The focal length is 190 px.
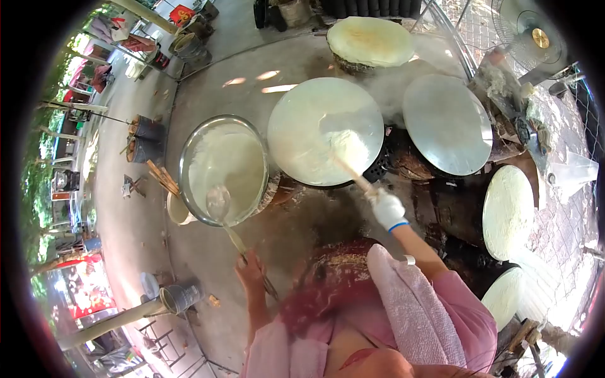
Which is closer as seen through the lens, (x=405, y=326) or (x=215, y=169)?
(x=405, y=326)

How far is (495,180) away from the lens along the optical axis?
490mm

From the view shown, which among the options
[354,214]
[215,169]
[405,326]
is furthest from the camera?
[354,214]

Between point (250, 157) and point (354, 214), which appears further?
point (354, 214)

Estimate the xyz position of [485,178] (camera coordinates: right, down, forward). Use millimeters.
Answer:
(660, -89, 543)

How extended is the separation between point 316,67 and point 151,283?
2.725 meters

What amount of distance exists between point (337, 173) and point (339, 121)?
17.2cm

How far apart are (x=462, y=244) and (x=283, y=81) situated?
1.773 metres

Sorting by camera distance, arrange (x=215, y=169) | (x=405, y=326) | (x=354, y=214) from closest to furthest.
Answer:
(x=405, y=326) → (x=215, y=169) → (x=354, y=214)

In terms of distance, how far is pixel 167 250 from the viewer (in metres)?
1.676

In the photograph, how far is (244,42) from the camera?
1.441 metres

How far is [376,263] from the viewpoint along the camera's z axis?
33.6 cm

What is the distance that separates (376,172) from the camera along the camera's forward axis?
2.633 ft

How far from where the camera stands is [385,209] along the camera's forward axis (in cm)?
51.6

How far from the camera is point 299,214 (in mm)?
1385

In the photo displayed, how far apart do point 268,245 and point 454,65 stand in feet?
7.976

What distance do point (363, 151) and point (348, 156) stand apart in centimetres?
6.3

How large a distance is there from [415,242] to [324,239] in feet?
3.043

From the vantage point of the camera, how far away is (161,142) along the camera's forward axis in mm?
1535

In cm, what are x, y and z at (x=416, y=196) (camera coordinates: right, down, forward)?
(71.8, -3.2, 127.6)

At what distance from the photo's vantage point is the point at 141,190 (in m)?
1.626

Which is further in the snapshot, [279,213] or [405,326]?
[279,213]

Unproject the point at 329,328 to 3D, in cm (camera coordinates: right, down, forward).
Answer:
(1.8, 18.5, 23.7)
